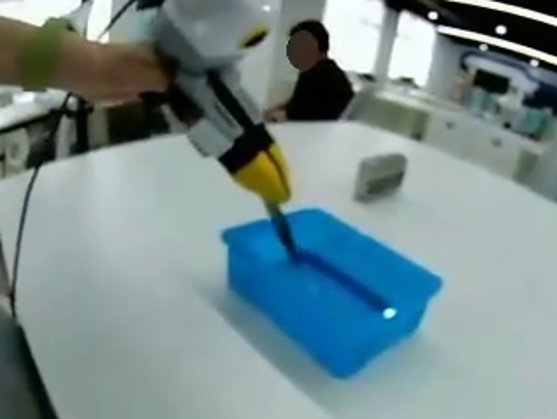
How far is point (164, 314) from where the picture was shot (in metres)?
0.31

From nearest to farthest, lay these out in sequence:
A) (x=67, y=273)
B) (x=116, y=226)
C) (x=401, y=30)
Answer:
1. (x=67, y=273)
2. (x=116, y=226)
3. (x=401, y=30)

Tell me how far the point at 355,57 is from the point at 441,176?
201.10 inches

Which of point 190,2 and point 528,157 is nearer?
point 190,2

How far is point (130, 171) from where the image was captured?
640 millimetres

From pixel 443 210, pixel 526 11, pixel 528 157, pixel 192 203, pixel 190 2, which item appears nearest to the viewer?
pixel 190 2

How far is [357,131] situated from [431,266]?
2.690 feet

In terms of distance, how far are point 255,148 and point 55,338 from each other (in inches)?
8.94

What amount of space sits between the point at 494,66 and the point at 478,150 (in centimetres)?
367.5

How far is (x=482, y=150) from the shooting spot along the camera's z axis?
7.633 feet

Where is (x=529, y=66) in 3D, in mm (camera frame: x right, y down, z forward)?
(3493, -2390, 4346)

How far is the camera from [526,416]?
217 mm

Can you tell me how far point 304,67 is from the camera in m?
1.92

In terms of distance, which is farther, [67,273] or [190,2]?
[67,273]

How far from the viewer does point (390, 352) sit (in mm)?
283

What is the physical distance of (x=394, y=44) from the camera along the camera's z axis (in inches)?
218.95

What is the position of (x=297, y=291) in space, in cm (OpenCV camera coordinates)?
(1.4, 5.9, 26.5)

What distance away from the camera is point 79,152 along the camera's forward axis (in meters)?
0.94

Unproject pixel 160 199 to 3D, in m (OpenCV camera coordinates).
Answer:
(-0.173, -0.020, 0.533)

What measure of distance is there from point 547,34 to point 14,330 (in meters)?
6.03

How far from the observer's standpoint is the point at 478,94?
4.46 meters

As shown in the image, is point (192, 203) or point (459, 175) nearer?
point (192, 203)

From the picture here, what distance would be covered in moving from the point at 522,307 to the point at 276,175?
0.33m
